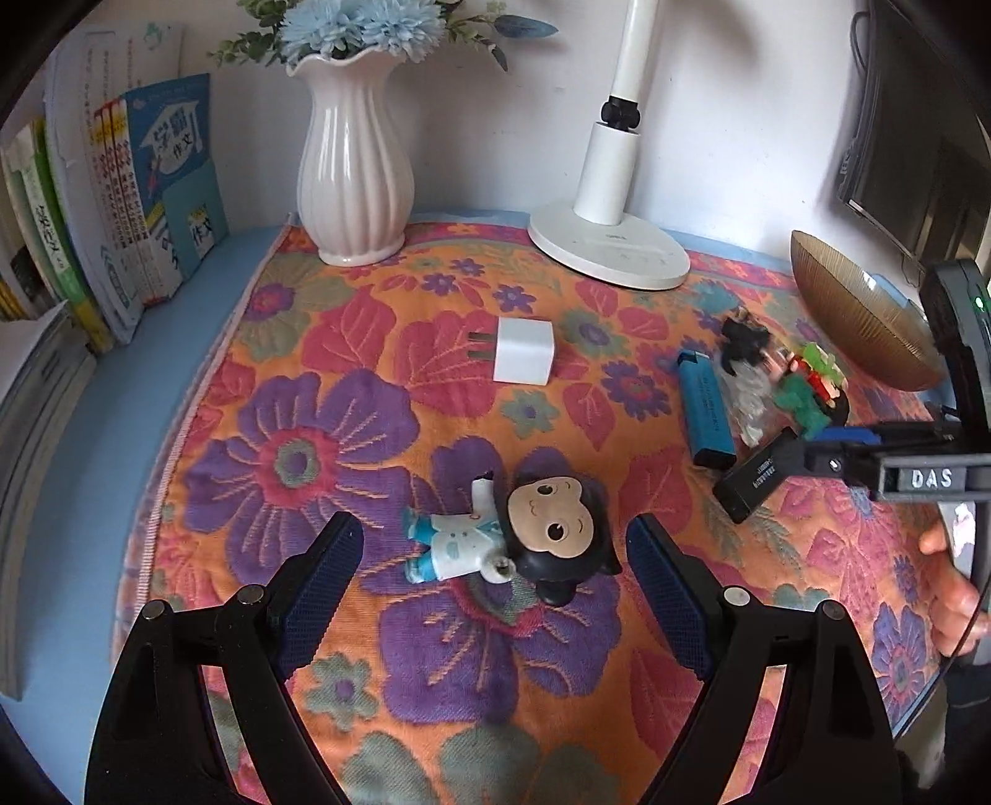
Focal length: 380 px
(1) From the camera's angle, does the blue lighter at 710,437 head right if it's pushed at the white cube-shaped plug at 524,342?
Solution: no
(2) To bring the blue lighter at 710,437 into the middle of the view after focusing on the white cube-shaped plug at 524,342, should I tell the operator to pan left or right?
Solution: right
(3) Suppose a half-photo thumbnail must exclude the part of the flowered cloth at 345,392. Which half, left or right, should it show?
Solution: right
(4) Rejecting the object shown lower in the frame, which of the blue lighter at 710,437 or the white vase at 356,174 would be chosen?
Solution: the white vase
